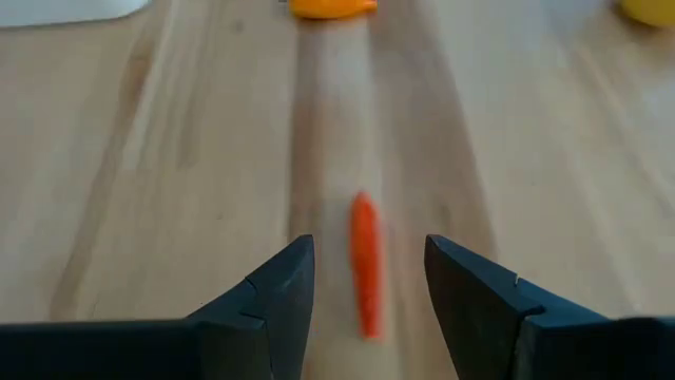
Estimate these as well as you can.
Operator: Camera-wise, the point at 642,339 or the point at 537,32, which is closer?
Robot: point at 642,339
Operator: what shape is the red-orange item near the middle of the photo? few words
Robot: long, thin and tapered
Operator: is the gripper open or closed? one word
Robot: open
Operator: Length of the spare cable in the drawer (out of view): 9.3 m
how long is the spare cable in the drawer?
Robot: The spare cable in the drawer is 9.3 m long.
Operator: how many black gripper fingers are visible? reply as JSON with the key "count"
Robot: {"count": 2}
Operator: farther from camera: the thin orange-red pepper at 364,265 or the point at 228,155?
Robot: point at 228,155
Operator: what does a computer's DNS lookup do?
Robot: It translates a domain name into an IP address.
